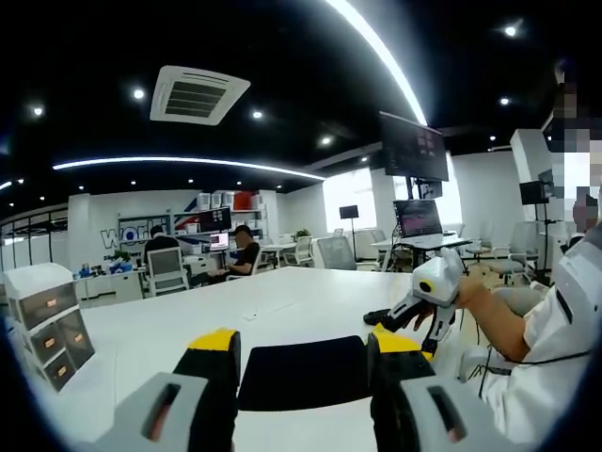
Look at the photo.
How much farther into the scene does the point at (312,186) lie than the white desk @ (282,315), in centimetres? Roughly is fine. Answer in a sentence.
Subtracting the depth of the white desk @ (282,315) from that of the point at (312,186) gives 553 centimeters.
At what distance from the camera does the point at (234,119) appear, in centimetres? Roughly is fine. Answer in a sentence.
The point at (234,119) has a depth from the camera of 257 centimeters.
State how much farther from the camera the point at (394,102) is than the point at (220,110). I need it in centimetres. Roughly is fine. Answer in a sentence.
The point at (394,102) sits deeper in the scene than the point at (220,110), by 53 centimeters.
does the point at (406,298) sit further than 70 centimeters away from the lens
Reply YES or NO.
NO.
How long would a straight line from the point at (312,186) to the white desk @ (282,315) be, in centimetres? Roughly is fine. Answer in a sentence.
From the point at (312,186) to the white desk @ (282,315) it is 585 centimeters.
